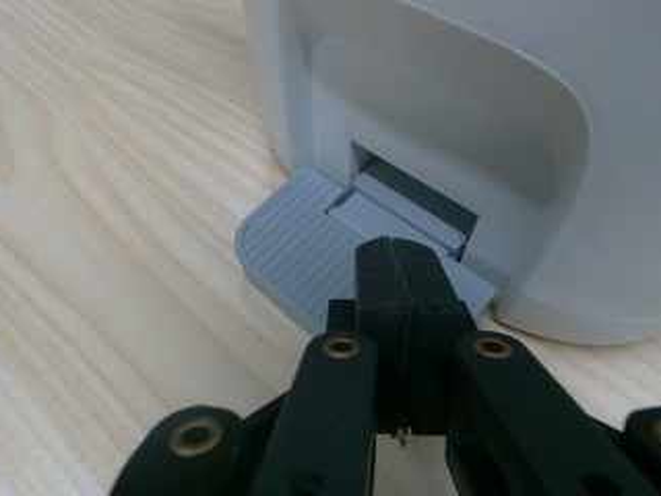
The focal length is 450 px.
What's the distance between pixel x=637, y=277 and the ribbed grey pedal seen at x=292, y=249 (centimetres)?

Around 8 cm.

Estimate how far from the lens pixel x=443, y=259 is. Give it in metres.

The camera is 0.12 m from pixel x=443, y=259.

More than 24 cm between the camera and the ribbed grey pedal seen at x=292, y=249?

No

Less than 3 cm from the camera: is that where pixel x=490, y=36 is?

No

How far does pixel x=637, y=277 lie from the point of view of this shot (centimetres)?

The depth is 9 cm.

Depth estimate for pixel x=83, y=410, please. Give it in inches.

4 in from the camera.

